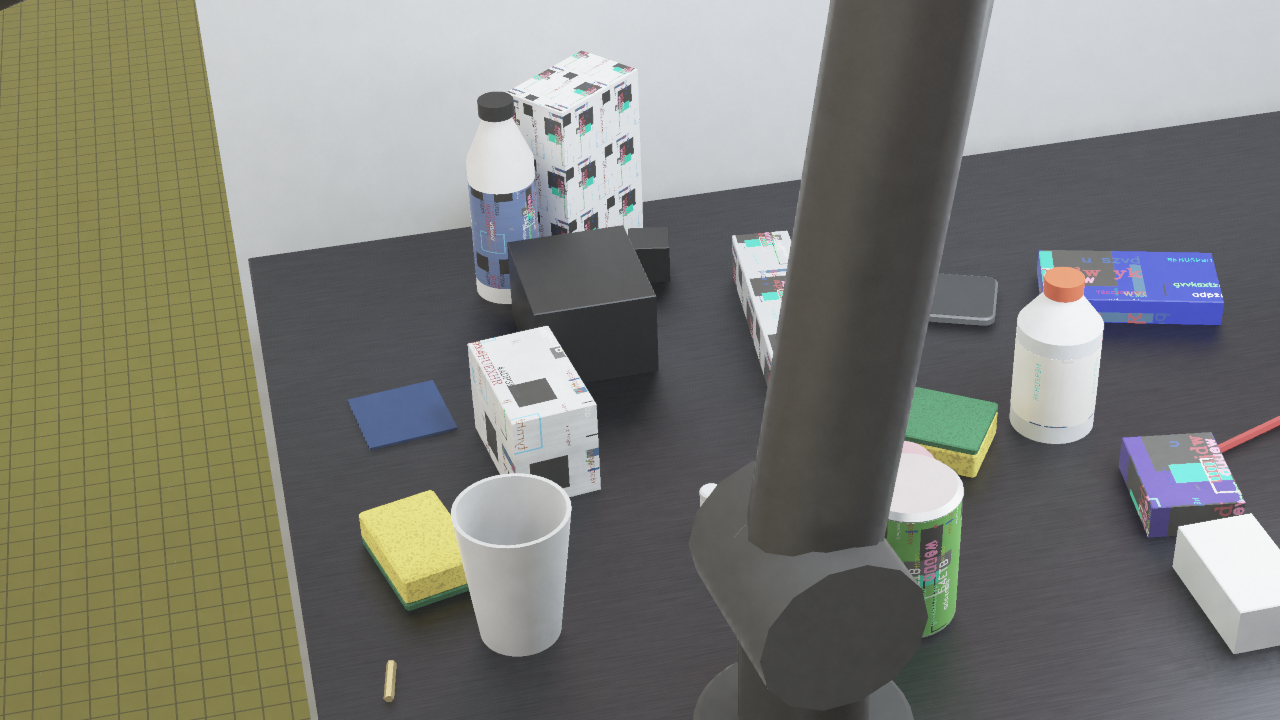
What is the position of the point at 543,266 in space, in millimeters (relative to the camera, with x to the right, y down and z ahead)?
(-79, -76, 1735)

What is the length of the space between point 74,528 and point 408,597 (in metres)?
1.75

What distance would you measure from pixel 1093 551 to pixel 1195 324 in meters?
0.32

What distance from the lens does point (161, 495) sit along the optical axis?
3163 mm

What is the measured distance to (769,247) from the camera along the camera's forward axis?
1814mm

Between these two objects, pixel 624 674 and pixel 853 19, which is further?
pixel 624 674

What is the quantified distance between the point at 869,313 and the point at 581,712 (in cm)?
40.5

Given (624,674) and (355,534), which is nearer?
(624,674)

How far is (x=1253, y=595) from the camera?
4.680ft

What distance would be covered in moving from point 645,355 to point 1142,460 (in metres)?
0.40

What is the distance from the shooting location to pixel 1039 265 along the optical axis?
1818 mm

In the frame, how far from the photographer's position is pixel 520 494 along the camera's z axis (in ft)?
4.78

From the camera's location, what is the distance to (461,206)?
2.00 m

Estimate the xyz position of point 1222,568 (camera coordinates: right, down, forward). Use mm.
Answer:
(397, 142, 1450)

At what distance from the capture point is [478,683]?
143.4 cm

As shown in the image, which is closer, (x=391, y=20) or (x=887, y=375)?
(x=887, y=375)

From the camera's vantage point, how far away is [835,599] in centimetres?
121.9
